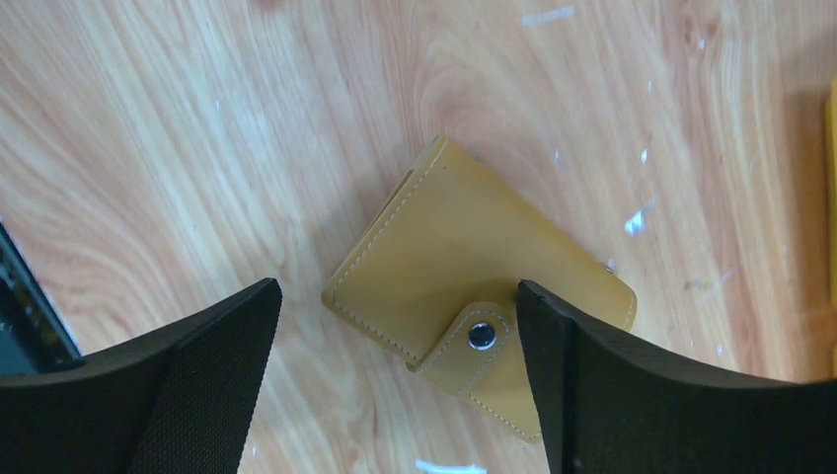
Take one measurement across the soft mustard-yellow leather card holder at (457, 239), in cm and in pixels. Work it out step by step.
Real size ≈ 7.0 cm
Edges: (425, 376), (543, 216)
Apparent size = √((543 − 425)² + (376 − 216)²) = 199 px
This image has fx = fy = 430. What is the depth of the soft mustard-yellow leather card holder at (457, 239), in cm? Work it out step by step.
Distance = focal length × real size ÷ apparent size = 430 × 7.0 ÷ 199 = 15.1 cm
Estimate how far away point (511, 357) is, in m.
0.150
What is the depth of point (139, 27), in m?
0.142
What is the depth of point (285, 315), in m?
0.166
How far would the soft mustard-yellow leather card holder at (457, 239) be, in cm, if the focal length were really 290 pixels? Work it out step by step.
Distance = focal length × real size ÷ apparent size = 290 × 7.0 ÷ 199 = 10.2 cm
